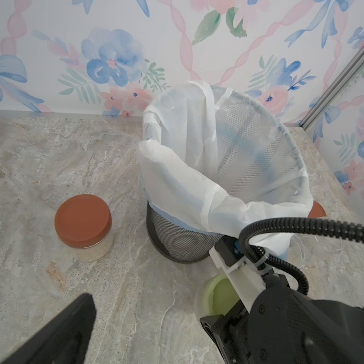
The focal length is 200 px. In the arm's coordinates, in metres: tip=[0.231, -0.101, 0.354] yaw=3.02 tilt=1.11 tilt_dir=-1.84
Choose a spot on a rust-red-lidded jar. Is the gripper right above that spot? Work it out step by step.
Rust-red-lidded jar: pixel (83, 222)
Going straight down, the gripper lands at: (139, 329)
Offset right in the image ~ -0.115 m
Offset up in the image ~ 0.129 m
Image right, in the arm's axes = (cos(yaw), sin(yaw)) = (cos(3.02), sin(3.02)) = (-0.993, 0.121)
Image up, in the arm's axes = (-sin(yaw), cos(yaw)) = (-0.121, -0.993)
Move = offset right * image right + offset up * image up = -0.115 * (-0.993, 0.121) + 0.129 * (-0.121, -0.993) = (0.099, -0.142) m
New position = tip + move = (0.231, -0.101) + (0.099, -0.142) = (0.330, -0.243) m
Length of the move = sqrt(0.099**2 + (-0.142)**2) = 0.173 m
Lined up (within 0.02 m)? 0.173 >= 0.02, so no
